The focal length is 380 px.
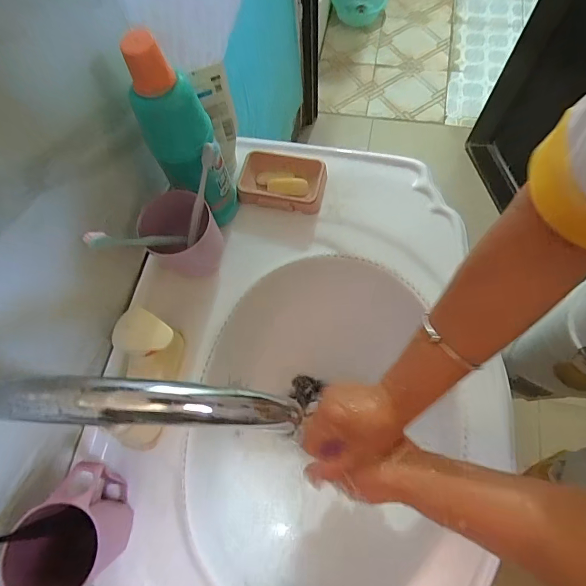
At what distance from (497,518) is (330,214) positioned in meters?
0.393

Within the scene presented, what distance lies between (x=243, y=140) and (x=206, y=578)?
574 millimetres

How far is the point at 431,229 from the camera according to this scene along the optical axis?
1.720 ft

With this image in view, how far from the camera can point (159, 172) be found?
18.14 inches

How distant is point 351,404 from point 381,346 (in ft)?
0.928

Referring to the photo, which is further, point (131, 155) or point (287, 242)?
point (287, 242)

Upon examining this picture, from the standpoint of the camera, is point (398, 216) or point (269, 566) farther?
point (398, 216)

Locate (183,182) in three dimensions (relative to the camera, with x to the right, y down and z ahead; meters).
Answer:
(-0.131, -0.133, 0.458)

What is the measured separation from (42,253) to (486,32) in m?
1.869

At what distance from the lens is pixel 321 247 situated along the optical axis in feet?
1.749

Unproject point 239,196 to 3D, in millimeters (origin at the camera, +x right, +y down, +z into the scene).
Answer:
(-75, -137, 541)

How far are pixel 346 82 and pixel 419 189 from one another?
119.8cm

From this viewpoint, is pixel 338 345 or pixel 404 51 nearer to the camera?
pixel 338 345

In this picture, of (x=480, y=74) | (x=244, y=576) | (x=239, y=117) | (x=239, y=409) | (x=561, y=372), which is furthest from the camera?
(x=480, y=74)

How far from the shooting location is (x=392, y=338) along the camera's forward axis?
64.2cm

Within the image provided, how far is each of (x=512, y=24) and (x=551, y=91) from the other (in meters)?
0.761

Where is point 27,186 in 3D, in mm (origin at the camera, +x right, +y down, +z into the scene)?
(-221, -88, 318)

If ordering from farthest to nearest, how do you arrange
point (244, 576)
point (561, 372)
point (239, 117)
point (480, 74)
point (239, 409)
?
point (480, 74) → point (239, 117) → point (561, 372) → point (244, 576) → point (239, 409)

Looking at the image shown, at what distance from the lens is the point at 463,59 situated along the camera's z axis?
1502mm

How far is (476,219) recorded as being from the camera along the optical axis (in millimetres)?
1384

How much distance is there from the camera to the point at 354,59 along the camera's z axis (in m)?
1.561

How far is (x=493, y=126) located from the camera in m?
1.177

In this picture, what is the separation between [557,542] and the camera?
273 mm
